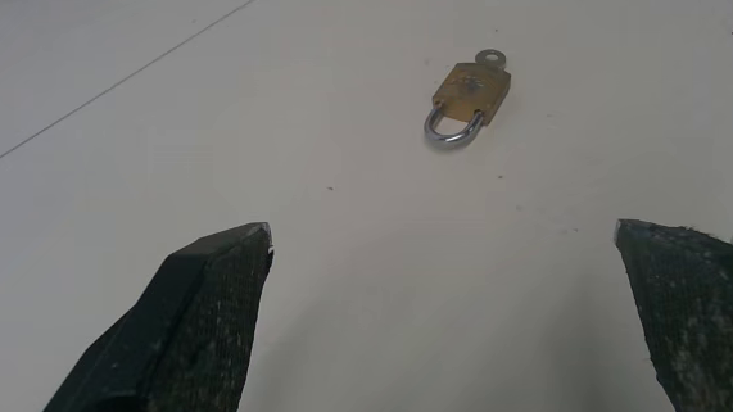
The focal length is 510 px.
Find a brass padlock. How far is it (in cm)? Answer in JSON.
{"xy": [473, 91], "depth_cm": 18.5}
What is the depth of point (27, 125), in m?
0.257
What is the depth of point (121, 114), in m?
0.245
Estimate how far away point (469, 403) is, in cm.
12.1
